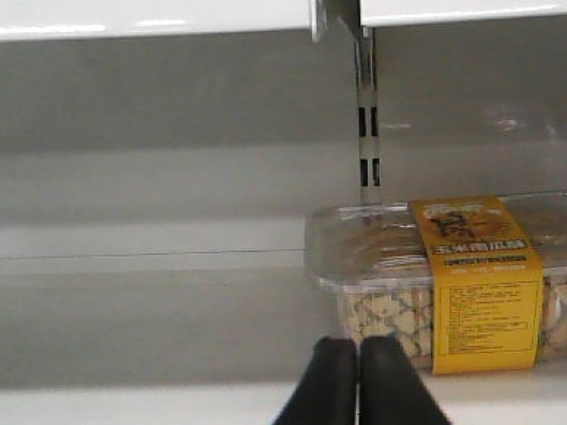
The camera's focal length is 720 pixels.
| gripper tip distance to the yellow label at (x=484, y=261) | 37.5 centimetres |
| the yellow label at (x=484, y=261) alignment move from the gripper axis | right by 9.1 centimetres, down by 13.5 centimetres |
